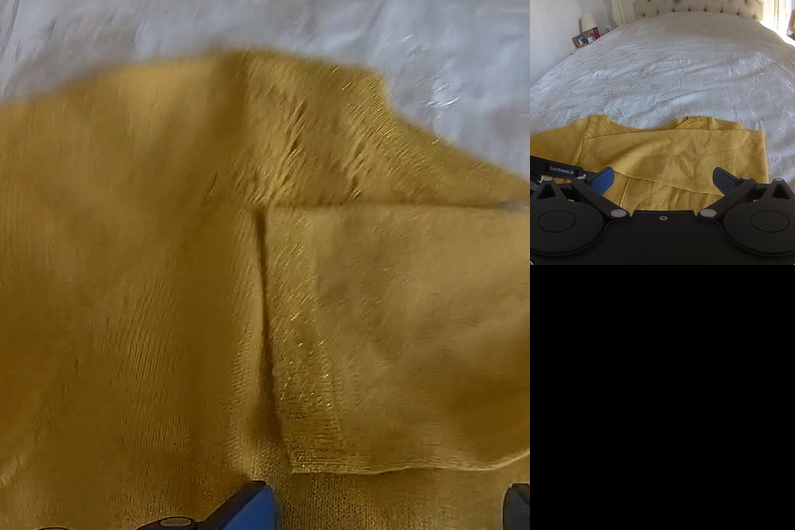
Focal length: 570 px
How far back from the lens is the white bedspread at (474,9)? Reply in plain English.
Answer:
0.244 metres from the camera.
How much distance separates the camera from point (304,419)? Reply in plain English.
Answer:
Its depth is about 0.143 metres.
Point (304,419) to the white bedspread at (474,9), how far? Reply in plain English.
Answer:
~0.214 metres
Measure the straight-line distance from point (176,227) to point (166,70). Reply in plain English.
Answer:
That's roughly 0.069 metres.
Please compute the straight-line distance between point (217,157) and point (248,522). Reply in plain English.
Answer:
It comes to 0.115 metres.
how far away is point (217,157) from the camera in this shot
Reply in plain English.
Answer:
The camera is 0.183 metres from point (217,157).
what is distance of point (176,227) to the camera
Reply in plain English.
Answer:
0.170 metres or so.
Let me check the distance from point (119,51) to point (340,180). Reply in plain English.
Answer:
Roughly 0.103 metres.
